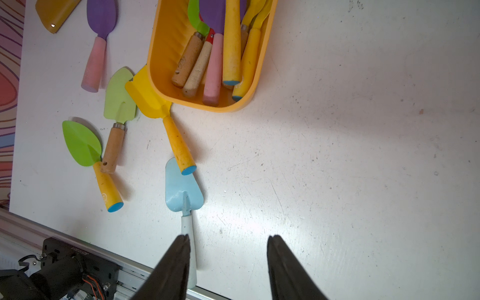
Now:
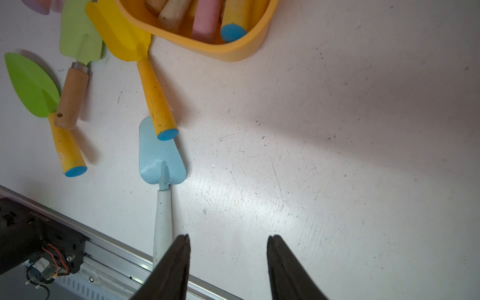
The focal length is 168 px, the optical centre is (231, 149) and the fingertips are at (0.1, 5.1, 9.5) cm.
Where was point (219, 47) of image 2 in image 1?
[223, 108]
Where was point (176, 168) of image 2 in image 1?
[195, 196]
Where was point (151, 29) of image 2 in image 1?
[173, 100]
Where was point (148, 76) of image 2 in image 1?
[172, 128]
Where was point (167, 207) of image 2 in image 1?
[189, 230]
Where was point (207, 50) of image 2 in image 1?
[215, 111]
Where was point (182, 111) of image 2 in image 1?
[197, 150]
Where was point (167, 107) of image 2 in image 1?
[187, 149]
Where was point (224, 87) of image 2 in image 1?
[228, 129]
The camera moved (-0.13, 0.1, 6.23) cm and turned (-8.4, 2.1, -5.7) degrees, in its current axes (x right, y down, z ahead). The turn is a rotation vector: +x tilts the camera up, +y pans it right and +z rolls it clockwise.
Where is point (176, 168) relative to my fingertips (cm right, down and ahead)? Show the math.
In image 1: (195, 196)
Lens distortion: small, but non-square pixels can throw off triangulation
Depth by eye ≈ 23.6 cm
Right of the camera ≈ -7.8 cm
Down from the camera ≈ 2.5 cm
Offset = (right, down, depth) - fingertips = (-7.8, 2.5, 23.6) - (0.1, 5.1, 9.5) = (-7.9, -2.6, 14.1) cm
Would the fingertips close on that exact spot? no
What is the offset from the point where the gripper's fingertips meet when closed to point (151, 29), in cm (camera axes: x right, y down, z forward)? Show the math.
In image 1: (173, 100)
Lens distortion: small, but non-square pixels can throw off triangulation
Depth by eye ≈ 15.8 cm
Right of the camera ≈ -7.5 cm
Down from the camera ≈ -10.6 cm
Offset = (right, down, depth) - fingertips = (-7.5, -10.6, 15.8) - (0.1, 5.1, 9.5) = (-7.6, -15.7, 6.3) cm
Would the fingertips close on that exact spot? no
